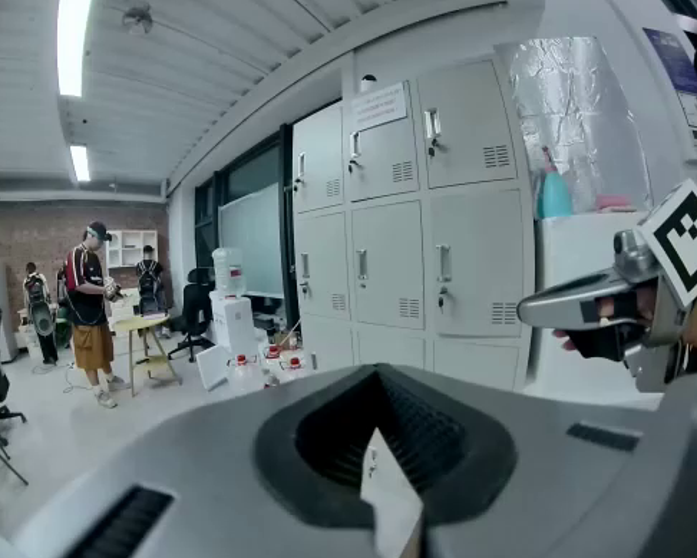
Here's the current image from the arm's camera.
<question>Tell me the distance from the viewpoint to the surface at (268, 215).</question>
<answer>7.6 ft.</answer>
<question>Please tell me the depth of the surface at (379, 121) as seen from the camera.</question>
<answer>2.1 ft.</answer>
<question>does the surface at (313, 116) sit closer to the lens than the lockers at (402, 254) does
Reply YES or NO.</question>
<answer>NO.</answer>
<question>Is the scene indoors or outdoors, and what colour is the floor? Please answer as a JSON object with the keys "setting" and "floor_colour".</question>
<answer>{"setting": "indoors", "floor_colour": "light grey"}</answer>
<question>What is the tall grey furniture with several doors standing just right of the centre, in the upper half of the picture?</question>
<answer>A bank of metal lockers</answer>
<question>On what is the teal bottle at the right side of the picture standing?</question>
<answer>The teal bottle is standing on a white cabinet-like unit.</answer>
